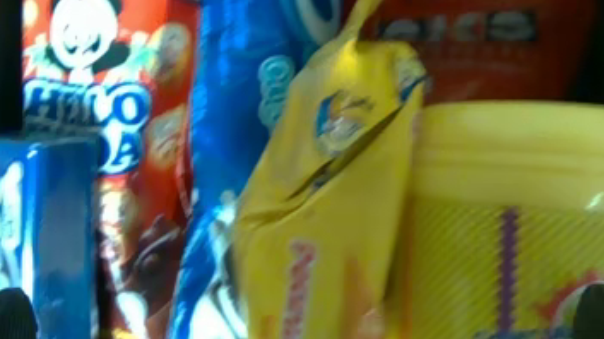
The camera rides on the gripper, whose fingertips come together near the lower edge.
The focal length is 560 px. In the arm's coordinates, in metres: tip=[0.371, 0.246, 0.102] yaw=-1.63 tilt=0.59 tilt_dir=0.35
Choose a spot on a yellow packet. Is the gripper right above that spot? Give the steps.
Yellow packet: pixel (320, 206)
Spot straight below the gripper: (318, 311)
Offset right in the image ≈ 0.001 m
Offset up in the image ≈ 0.021 m
Image right, in the arm's axes = (cos(yaw), sin(yaw)) = (cos(-1.63), sin(-1.63)) = (-0.059, -0.998)
Image up, in the arm's axes = (-sin(yaw), cos(yaw)) = (0.998, -0.059)
Move = offset right × image right + offset up × image up = 0.001 × (-0.059, -0.998) + 0.021 × (0.998, -0.059) = (0.021, -0.002) m
New position = tip + move = (0.371, 0.246) + (0.021, -0.002) = (0.392, 0.244) m
Distance to move = √(0.021² + (-0.002)²) = 0.021 m
Lined up (within 0.02 m)? 0.021 ≥ 0.02, so no
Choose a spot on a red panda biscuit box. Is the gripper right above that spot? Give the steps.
Red panda biscuit box: pixel (110, 4)
Spot straight below the gripper: (318, 311)
Offset right in the image ≈ -0.071 m
Offset up in the image ≈ 0.078 m
Image right, in the arm's axes = (cos(yaw), sin(yaw)) = (cos(-1.63), sin(-1.63)) = (-0.059, -0.998)
Image up, in the arm's axes = (-sin(yaw), cos(yaw)) = (0.998, -0.059)
Move = offset right × image right + offset up × image up = -0.071 × (-0.059, -0.998) + 0.078 × (0.998, -0.059) = (0.082, 0.066) m
New position = tip + move = (0.371, 0.246) + (0.082, 0.066) = (0.453, 0.312) m
Distance to move = √(0.082² + 0.066²) = 0.105 m
Lined up (within 0.02 m)? 0.105 ≥ 0.02, so no
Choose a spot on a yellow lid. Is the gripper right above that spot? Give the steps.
Yellow lid: pixel (536, 154)
Spot straight below the gripper: (318, 311)
Offset right in the image ≈ 0.041 m
Offset up in the image ≈ 0.030 m
Image right, in the arm's axes = (cos(yaw), sin(yaw)) = (cos(-1.63), sin(-1.63)) = (-0.059, -0.998)
Image up, in the arm's axes = (-sin(yaw), cos(yaw)) = (0.998, -0.059)
Move = offset right × image right + offset up × image up = 0.041 × (-0.059, -0.998) + 0.030 × (0.998, -0.059) = (0.028, -0.043) m
New position = tip + move = (0.371, 0.246) + (0.028, -0.043) = (0.399, 0.203) m
Distance to move = √(0.028² + (-0.043)²) = 0.051 m
Lined up (within 0.02 m)? 0.051 ≥ 0.02, so no
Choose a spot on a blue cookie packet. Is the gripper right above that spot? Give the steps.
Blue cookie packet: pixel (31, 175)
Spot straight below the gripper: (318, 311)
Offset right in the image ≈ -0.081 m
Offset up in the image ≈ 0.027 m
Image right, in the arm's axes = (cos(yaw), sin(yaw)) = (cos(-1.63), sin(-1.63)) = (-0.059, -0.998)
Image up, in the arm's axes = (-sin(yaw), cos(yaw)) = (0.998, -0.059)
Move = offset right × image right + offset up × image up = -0.081 × (-0.059, -0.998) + 0.027 × (0.998, -0.059) = (0.032, 0.079) m
New position = tip + move = (0.371, 0.246) + (0.032, 0.079) = (0.403, 0.325) m
Distance to move = √(0.032² + 0.079²) = 0.085 m
Lined up (within 0.02 m)? 0.085 ≥ 0.02, so no
